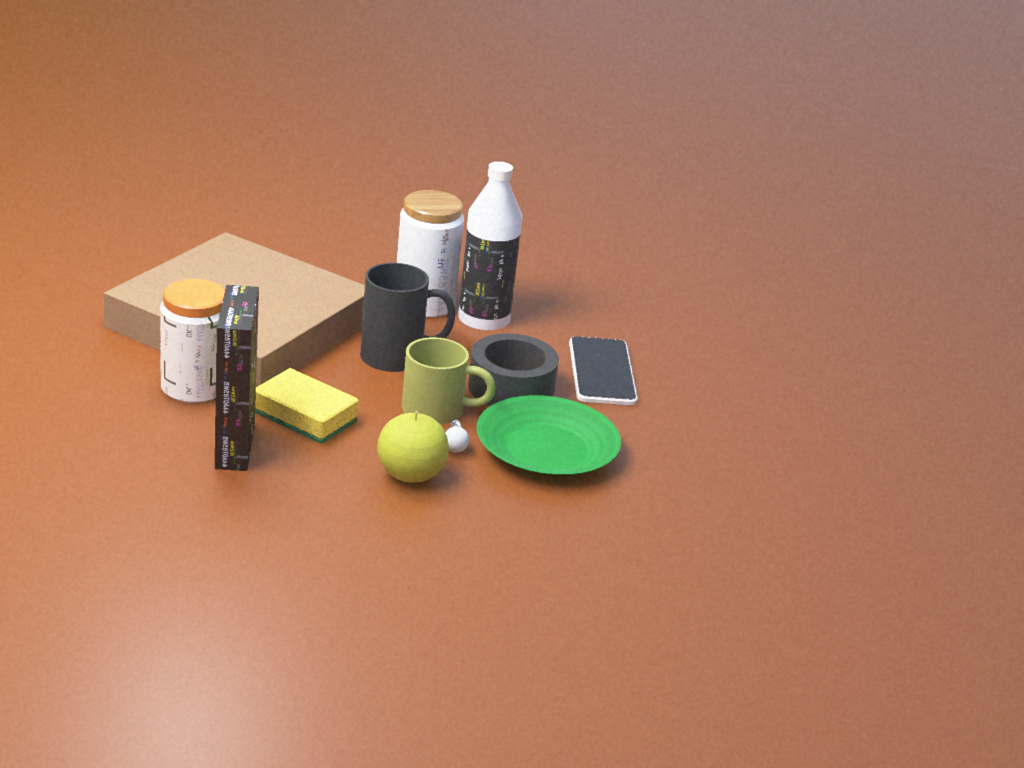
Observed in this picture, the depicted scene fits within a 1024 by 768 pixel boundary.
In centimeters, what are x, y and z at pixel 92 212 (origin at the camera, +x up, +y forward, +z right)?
(24.3, 230.5, -59.5)

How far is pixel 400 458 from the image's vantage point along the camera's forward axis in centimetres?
176.7

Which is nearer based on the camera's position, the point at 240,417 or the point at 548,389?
the point at 240,417

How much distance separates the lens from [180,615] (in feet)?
5.156

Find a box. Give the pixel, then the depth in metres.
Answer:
(288, 301), 2.036 metres

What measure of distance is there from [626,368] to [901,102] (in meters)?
1.275

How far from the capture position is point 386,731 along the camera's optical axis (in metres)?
1.464

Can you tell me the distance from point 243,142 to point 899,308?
3.440ft

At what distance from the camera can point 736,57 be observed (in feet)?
10.490

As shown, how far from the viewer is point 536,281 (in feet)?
7.436

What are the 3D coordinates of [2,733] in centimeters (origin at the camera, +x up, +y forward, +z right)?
(-30.3, 141.1, -44.2)

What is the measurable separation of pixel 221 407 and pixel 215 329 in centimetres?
14.2

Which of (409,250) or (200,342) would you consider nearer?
(200,342)

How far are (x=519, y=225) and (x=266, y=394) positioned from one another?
414 mm

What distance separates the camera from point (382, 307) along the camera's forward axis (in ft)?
6.459

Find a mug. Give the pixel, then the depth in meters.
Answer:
(396, 314), 1.971 meters

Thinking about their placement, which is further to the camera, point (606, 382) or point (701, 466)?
point (606, 382)

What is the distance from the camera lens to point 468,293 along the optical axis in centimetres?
211.5

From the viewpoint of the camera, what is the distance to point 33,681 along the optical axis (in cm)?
147.1
